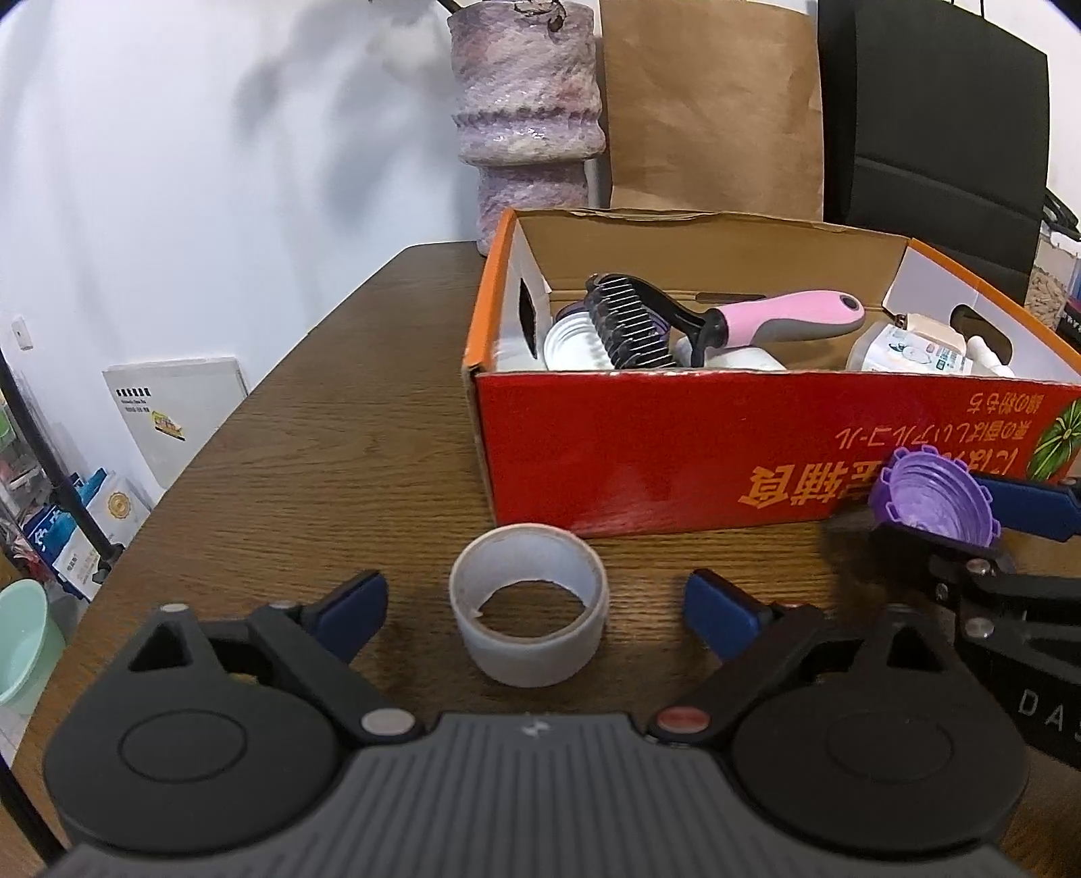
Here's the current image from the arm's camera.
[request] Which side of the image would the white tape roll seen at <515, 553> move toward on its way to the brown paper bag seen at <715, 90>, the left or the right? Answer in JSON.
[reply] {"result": "right"}
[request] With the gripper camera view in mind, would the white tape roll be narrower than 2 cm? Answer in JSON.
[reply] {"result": false}
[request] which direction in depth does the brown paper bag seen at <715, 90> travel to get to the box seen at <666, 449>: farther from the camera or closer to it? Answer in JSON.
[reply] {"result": "closer"}
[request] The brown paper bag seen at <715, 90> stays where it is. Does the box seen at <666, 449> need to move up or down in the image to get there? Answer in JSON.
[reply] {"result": "up"}
